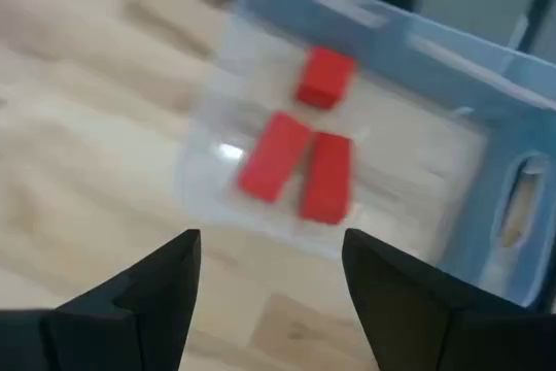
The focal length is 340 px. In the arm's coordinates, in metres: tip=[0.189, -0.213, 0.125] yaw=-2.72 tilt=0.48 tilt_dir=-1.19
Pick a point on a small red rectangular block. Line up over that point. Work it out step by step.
Small red rectangular block: at (327, 187)
Going straight down, the gripper lands at: (253, 235)
Offset right in the picture ~ 0.050 m
Offset up in the picture ~ 0.033 m
Picture right, in the arm's axes = (cos(yaw), sin(yaw)) = (cos(-2.72), sin(-2.72)) = (-0.912, -0.409)
Picture up, in the arm's axes = (-sin(yaw), cos(yaw)) = (0.409, -0.912)
Move = offset right * picture right + offset up * picture up = 0.050 * (-0.912, -0.409) + 0.033 * (0.409, -0.912) = (-0.032, -0.051) m
New position = tip + move = (0.189, -0.213) + (-0.032, -0.051) = (0.157, -0.264) m
Length of the move = sqrt((-0.032)**2 + (-0.051)**2) = 0.060 m
Lined up before the move (within 0.02 m)? 0.060 >= 0.02, so no
